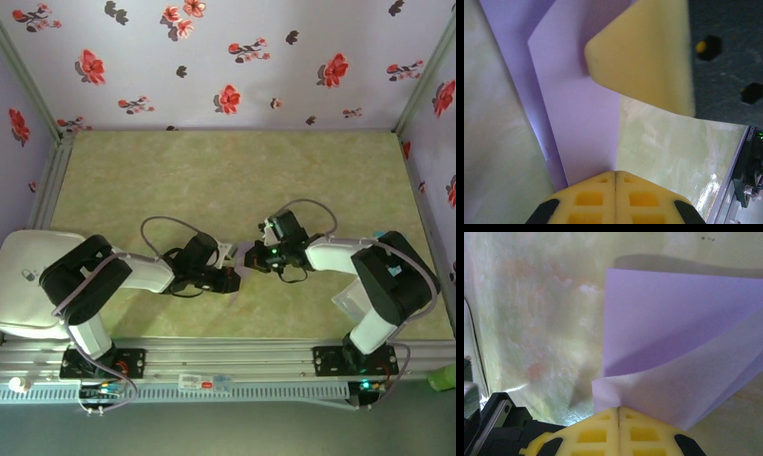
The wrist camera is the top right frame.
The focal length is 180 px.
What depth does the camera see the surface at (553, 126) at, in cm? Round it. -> Depth: 7 cm.
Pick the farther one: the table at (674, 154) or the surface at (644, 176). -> It's the table at (674, 154).
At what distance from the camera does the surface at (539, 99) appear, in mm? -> The camera is 69 mm from the surface at (539, 99).
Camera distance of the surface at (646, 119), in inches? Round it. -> It's about 5 in away.
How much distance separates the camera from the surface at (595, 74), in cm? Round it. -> Close to 7 cm.
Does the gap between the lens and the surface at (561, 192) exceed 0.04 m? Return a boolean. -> True
